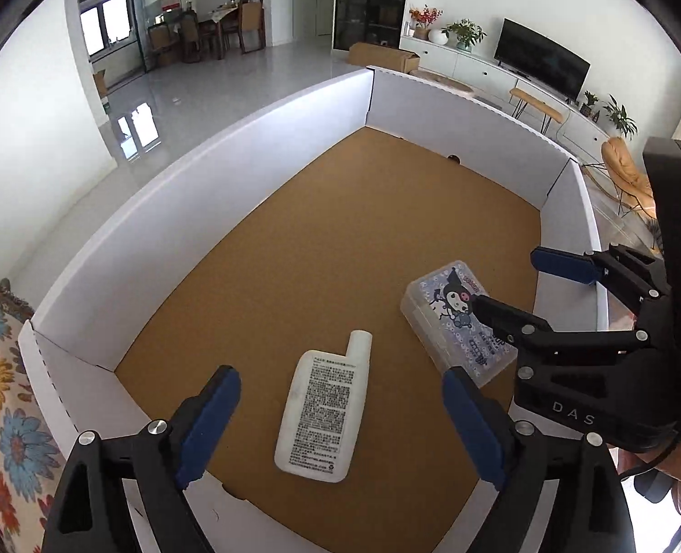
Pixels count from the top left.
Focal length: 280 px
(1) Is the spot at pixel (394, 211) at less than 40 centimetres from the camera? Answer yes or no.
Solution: yes
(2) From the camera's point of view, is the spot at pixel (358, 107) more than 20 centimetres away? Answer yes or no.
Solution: yes
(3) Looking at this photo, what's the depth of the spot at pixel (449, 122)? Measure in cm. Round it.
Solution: around 27 centimetres
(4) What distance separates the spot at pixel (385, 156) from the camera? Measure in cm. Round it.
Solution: around 29 centimetres
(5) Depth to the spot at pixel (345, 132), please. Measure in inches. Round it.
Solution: around 12 inches
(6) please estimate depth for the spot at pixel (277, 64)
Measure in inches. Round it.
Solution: around 90 inches
